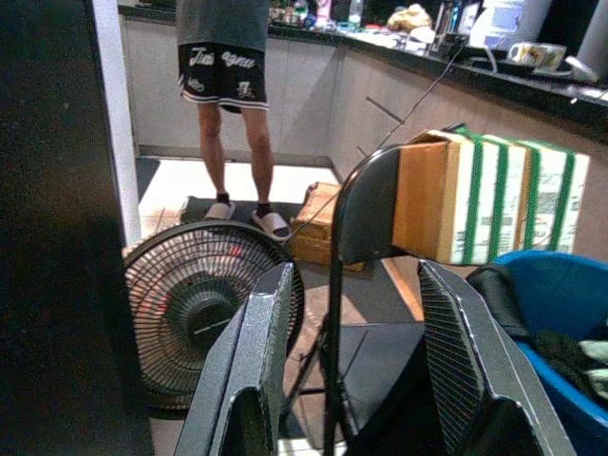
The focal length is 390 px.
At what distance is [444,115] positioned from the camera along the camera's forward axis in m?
1.131

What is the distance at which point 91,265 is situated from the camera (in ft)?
1.022

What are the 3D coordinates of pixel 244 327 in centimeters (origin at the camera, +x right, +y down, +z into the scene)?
(-1.4, 2.1, 8.3)

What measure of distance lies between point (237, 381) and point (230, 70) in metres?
1.388

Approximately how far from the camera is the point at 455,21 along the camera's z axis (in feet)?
5.053

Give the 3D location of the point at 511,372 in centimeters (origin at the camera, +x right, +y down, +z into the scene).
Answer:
(3.6, 2.6, 7.1)

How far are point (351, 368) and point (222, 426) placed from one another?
0.611 metres

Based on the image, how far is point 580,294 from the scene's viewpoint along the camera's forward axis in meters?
0.510

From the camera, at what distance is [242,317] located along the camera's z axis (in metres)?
0.086

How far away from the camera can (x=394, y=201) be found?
58.8 centimetres

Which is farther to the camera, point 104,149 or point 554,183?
point 554,183

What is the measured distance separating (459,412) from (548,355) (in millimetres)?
510

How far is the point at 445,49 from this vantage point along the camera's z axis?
45.75 inches

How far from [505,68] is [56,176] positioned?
1149 millimetres

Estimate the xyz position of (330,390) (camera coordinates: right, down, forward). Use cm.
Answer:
(3.0, 25.2, 60.9)

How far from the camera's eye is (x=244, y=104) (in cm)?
134.5

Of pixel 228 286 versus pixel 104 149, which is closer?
pixel 104 149

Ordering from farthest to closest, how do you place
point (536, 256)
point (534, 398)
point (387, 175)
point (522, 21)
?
point (522, 21), point (387, 175), point (536, 256), point (534, 398)

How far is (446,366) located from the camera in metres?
0.085

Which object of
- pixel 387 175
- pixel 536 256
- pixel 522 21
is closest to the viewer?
pixel 536 256

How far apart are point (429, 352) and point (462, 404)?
0.023m

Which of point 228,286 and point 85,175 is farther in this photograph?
point 228,286

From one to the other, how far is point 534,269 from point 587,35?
3.443 feet
